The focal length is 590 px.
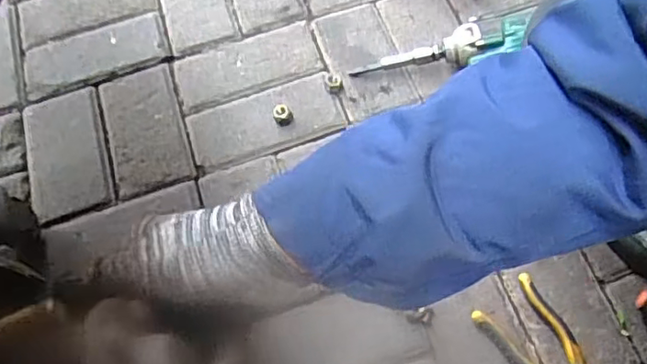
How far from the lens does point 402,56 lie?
789mm

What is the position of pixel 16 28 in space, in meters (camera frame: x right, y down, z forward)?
(-0.442, -0.225, 0.952)

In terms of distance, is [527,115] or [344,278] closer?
[527,115]

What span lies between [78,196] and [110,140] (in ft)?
0.28

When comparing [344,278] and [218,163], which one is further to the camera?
[218,163]

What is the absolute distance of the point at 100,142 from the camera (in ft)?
2.71

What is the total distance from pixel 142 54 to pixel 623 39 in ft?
2.49

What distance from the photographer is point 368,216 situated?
308mm

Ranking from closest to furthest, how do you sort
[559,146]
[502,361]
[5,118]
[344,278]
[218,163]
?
1. [559,146]
2. [344,278]
3. [502,361]
4. [218,163]
5. [5,118]

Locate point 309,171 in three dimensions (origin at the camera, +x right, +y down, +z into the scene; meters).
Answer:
(-0.007, -0.006, 0.337)

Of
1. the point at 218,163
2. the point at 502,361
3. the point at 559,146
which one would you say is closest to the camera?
the point at 559,146

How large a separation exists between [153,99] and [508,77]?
2.071 feet

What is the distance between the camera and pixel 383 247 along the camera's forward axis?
0.31m

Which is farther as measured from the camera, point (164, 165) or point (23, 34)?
point (23, 34)

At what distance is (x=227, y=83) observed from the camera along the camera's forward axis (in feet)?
2.77

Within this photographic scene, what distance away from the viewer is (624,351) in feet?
1.92

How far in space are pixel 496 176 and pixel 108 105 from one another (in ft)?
2.25

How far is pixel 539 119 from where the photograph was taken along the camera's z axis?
0.919ft

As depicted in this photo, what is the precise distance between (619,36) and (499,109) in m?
0.07

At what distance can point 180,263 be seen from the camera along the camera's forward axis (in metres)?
0.33

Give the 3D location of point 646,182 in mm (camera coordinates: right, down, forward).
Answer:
(158, 0, 267)

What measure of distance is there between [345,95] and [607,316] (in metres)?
0.43

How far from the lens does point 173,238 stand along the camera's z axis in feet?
1.10
